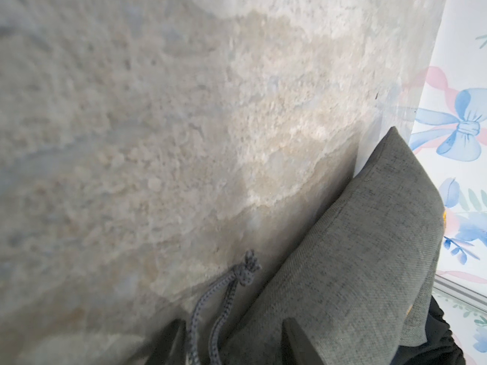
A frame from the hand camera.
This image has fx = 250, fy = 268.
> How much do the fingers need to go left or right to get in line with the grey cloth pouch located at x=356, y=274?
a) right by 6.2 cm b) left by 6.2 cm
a) right by 6.2 cm
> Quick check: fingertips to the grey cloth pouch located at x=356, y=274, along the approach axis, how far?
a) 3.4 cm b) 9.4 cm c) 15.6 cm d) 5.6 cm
a) 3.4 cm
